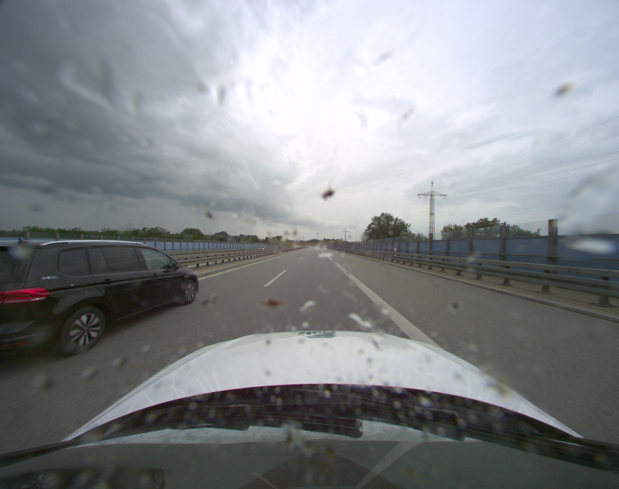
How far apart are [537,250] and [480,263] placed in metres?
1.76

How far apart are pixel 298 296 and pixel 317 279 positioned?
340cm

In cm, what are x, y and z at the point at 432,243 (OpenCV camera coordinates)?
(794, 2, 1549)

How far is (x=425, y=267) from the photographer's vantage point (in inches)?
554

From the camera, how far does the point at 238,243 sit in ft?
216

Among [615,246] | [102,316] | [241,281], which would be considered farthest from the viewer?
[241,281]

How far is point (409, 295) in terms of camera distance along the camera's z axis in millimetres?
6812

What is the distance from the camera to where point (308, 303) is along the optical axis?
6105mm

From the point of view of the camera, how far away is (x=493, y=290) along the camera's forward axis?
7.42 meters

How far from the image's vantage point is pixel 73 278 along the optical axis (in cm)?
324

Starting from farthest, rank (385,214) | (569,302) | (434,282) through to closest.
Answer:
(385,214) → (434,282) → (569,302)

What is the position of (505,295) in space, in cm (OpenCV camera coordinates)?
(564, 151, 679)

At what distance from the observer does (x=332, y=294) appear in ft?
23.7

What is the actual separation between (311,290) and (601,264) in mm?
8154

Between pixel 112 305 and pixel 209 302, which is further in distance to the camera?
pixel 209 302

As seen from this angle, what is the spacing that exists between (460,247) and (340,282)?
7.65 meters

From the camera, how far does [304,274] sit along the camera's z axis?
40.6ft

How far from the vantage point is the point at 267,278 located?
10833mm

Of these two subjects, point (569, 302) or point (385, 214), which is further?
point (385, 214)

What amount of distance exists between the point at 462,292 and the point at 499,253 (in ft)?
13.2

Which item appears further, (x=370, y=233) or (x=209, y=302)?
(x=370, y=233)

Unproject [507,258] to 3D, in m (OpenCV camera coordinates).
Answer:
(7.90, 0.64, 9.46)

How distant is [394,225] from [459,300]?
37335 millimetres
